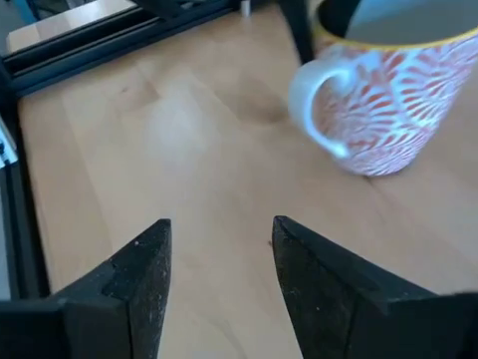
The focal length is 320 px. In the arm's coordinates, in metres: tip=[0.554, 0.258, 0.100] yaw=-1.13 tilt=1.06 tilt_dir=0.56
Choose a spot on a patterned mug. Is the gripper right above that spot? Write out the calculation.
Patterned mug: at (381, 85)
Spot straight below the gripper: (249, 324)
Offset right in the picture ≈ 0.087 m
Offset up in the picture ≈ 0.091 m
Picture right, in the arm's axes = (cos(yaw), sin(yaw)) = (cos(-1.13), sin(-1.13)) = (0.427, -0.904)
Picture up, in the arm's axes = (-sin(yaw), cos(yaw)) = (0.904, 0.427)
Move = offset right × picture right + offset up × picture up = 0.087 × (0.427, -0.904) + 0.091 × (0.904, 0.427) = (0.119, -0.040) m
Target = tip + move = (0.554, 0.258) + (0.119, -0.040) = (0.673, 0.218) m
Length of the move = √(0.119² + (-0.040)²) = 0.126 m
Lined up (within 0.02 m)? 0.126 ≥ 0.02, so no
